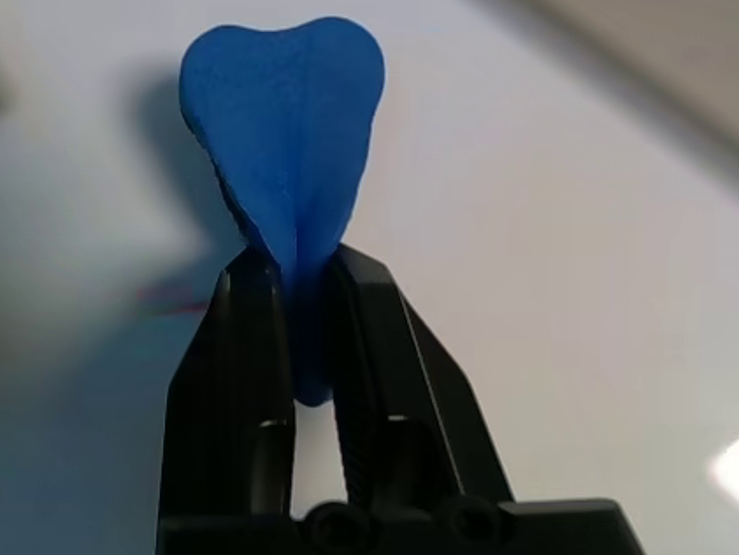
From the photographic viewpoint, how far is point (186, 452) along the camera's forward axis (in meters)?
0.08

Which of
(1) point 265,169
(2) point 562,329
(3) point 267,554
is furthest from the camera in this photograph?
(2) point 562,329

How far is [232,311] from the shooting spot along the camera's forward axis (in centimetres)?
10.4

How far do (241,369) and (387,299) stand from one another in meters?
0.03

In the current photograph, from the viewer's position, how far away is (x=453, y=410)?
95 millimetres

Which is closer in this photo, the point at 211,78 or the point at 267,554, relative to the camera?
the point at 267,554

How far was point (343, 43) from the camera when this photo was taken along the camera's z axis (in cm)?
13.7

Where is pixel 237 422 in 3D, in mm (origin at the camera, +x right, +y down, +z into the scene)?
(-16, 17, 84)

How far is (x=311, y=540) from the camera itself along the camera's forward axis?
68 mm

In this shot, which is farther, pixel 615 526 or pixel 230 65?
pixel 230 65

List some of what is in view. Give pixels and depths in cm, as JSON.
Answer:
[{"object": "eraser", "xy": [283, 132], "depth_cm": 13.1}]

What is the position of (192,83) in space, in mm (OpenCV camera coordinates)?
(-35, -38, 130)

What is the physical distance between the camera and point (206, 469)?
8.0 cm

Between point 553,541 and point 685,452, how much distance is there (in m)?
0.12

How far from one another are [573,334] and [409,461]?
0.10 meters

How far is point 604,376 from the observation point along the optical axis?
177 mm

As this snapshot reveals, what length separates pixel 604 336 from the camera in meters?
0.18
